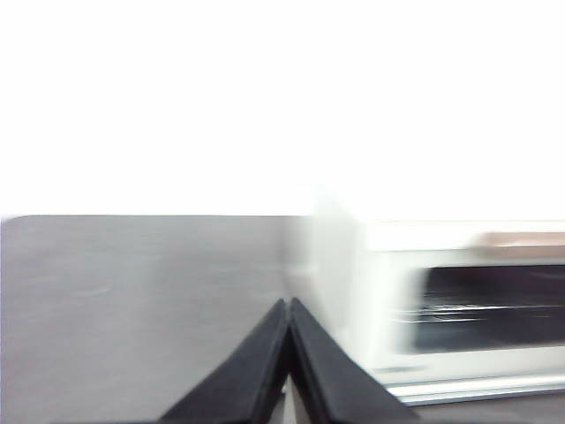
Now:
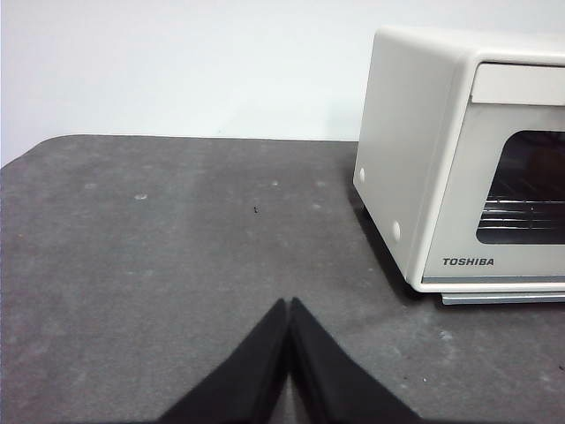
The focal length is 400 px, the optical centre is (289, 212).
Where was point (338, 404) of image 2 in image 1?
on the gripper
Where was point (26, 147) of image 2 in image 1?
out of view
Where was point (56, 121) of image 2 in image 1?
out of view
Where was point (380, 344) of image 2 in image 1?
out of view
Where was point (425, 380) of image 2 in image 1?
out of view
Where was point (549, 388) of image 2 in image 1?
out of view
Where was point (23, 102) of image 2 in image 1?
out of view
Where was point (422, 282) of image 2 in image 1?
hidden
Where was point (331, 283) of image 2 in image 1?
hidden
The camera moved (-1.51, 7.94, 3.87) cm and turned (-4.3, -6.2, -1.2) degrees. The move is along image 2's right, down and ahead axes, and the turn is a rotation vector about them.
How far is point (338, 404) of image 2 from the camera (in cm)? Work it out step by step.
Match in image 1: it moves with the camera, so can't triangulate
Estimated depth ≈ 6.8 cm
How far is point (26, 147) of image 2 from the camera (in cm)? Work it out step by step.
Match in image 1: out of view, so can't triangulate
Estimated depth ≈ 71.0 cm
